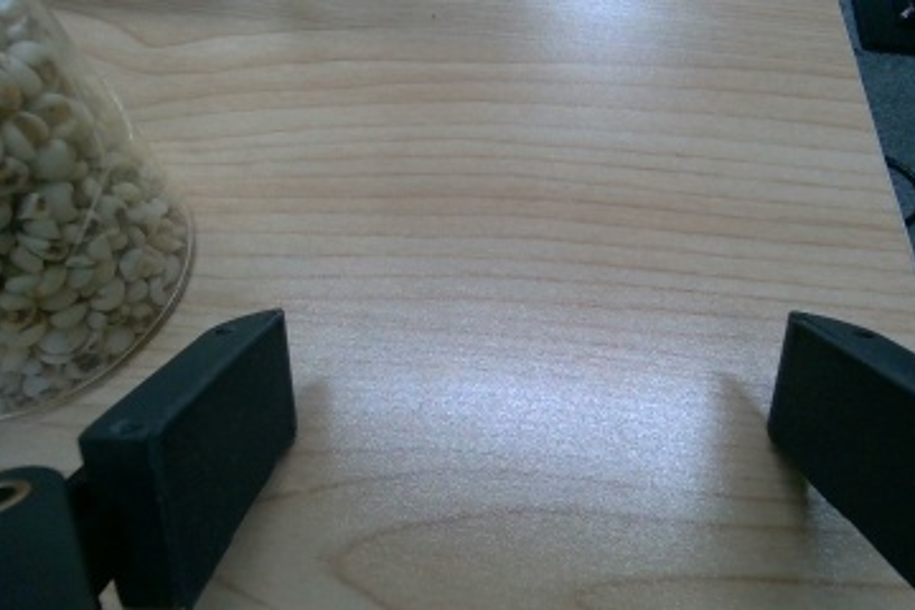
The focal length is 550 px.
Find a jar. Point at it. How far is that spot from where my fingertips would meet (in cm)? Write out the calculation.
Where the fingertips would meet: at (524, 346), depth ≈ 11.2 cm
Jar: at (69, 235), depth ≈ 8.5 cm
Forward = object depth − fingertip depth = 8.5 − 11.2 = -2.7 cm
Right of the fingertips ≈ -7.3 cm
Down from the fingertips ≈ -1.9 cm
Distance = √(forward² + right² + down²) = √((-2.7)² + (-7.3)² + (-1.9)²) = 8.0 cm
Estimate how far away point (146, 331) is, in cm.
10.6
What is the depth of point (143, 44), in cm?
15.0
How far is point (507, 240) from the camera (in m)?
0.119
